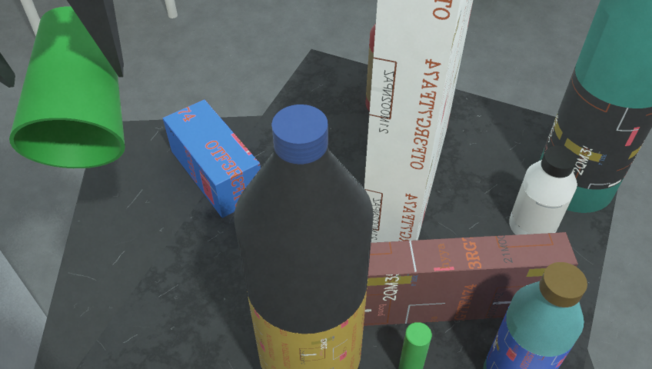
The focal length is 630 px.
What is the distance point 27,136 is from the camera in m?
0.507

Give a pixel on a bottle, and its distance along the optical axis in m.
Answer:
[540, 321], 0.463 m

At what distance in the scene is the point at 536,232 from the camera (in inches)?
25.66

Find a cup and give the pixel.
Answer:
[70,94]

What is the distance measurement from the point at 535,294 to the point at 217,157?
13.96 inches

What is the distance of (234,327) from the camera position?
23.75 inches

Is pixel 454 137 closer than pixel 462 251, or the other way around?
pixel 462 251

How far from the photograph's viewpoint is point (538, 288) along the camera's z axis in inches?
18.33

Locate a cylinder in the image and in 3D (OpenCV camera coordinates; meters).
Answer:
(415,346), at (0.073, 0.132, 0.516)

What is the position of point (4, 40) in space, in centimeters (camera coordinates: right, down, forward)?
(-95.3, -42.7, 187.0)

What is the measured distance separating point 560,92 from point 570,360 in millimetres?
1277

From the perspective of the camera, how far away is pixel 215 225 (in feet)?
2.237

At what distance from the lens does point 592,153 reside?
62.6cm

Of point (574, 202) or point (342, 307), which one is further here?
point (574, 202)

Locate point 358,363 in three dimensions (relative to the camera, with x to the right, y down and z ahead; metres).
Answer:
(0.027, 0.150, 0.530)

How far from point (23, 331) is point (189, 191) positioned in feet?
1.832

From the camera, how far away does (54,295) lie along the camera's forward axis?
2.058ft

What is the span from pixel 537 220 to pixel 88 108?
43.5cm

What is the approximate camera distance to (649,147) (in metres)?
1.583

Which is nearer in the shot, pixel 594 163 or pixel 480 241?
pixel 480 241
